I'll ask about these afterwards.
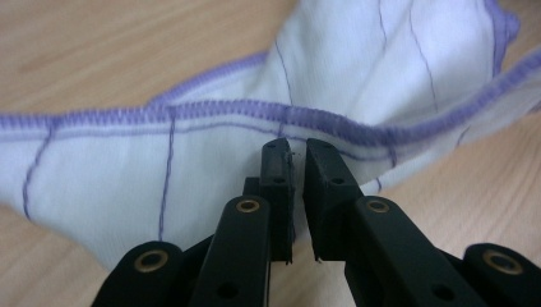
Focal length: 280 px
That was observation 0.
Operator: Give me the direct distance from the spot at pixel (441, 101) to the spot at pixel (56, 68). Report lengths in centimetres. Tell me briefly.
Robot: ~20.0cm
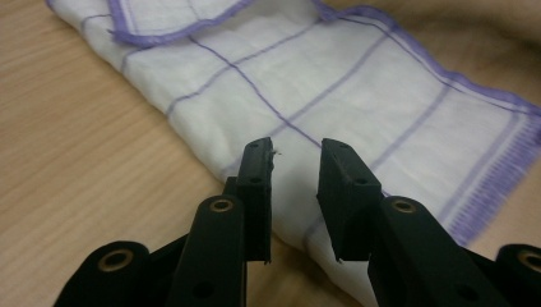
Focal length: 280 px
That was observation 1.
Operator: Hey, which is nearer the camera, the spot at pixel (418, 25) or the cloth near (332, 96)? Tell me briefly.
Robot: The cloth near (332, 96), it seems.
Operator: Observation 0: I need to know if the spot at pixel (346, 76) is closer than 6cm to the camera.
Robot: Nope.
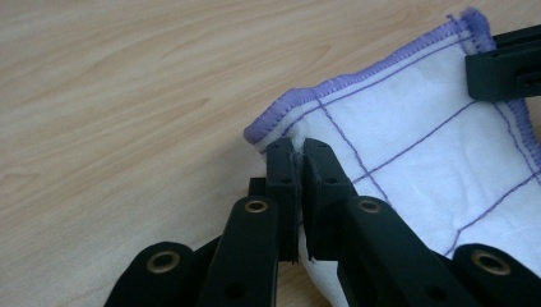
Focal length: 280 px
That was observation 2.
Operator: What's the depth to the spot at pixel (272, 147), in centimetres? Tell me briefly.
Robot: About 9.6cm.
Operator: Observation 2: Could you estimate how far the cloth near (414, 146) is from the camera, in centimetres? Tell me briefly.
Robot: It's 13.2cm away.
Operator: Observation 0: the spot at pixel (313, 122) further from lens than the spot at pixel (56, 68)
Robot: Nope.
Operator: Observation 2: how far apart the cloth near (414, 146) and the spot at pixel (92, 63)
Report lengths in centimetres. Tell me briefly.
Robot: roughly 19.3cm
